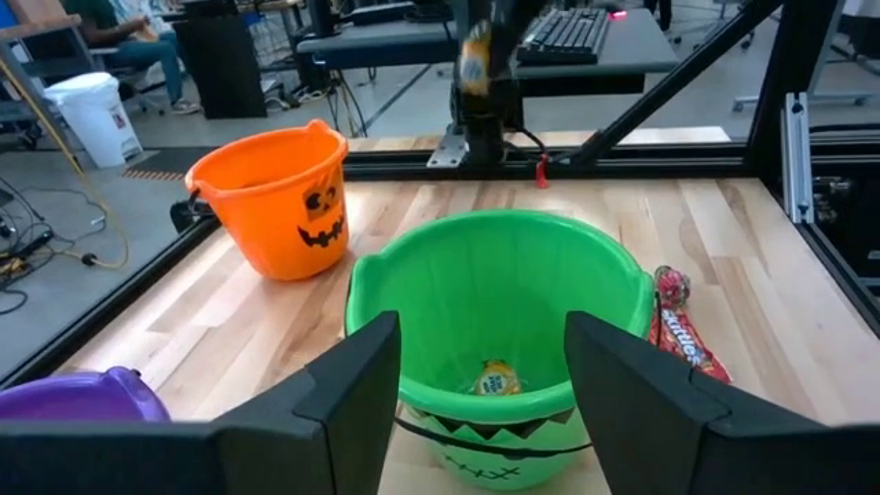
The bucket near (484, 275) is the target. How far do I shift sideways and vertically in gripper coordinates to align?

right 0.020 metres; down 0.077 metres

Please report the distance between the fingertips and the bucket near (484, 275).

0.229 metres

